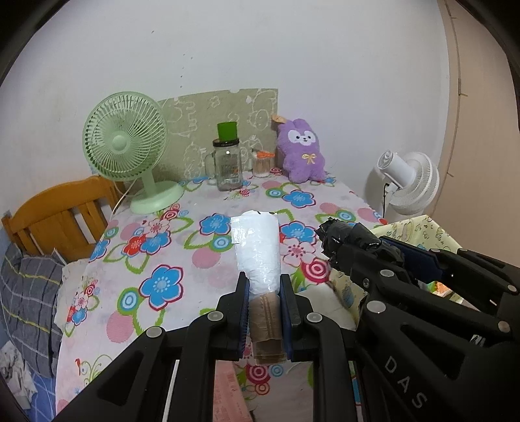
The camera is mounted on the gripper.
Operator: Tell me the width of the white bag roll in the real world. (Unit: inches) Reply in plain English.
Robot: The width across the white bag roll works out to 1.0 in.
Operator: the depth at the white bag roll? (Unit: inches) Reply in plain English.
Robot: The white bag roll appears at a camera distance of 4.7 in.
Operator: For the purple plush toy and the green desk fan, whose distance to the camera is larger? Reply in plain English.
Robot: Checking the purple plush toy against the green desk fan, the farther from the camera turns out to be the purple plush toy.
